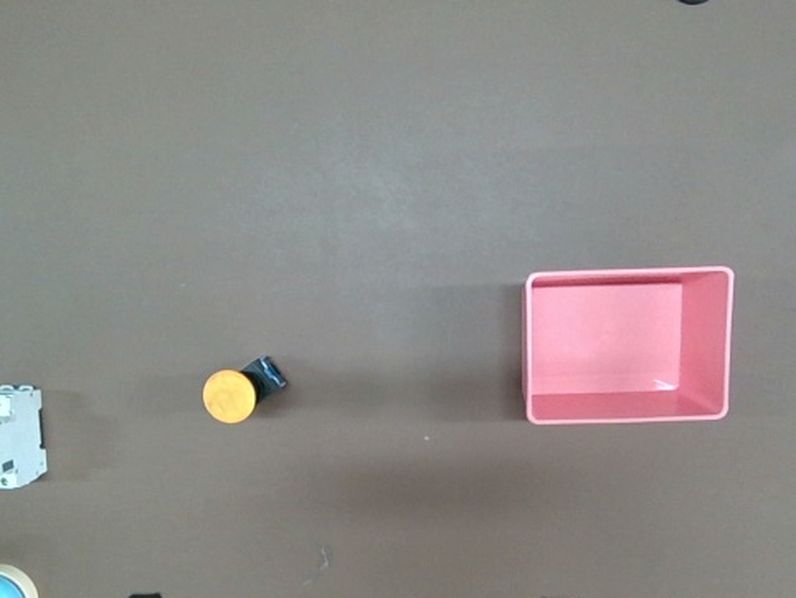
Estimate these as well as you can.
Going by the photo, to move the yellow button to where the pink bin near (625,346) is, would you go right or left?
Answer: right
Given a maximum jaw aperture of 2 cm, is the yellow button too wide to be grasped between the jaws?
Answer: yep
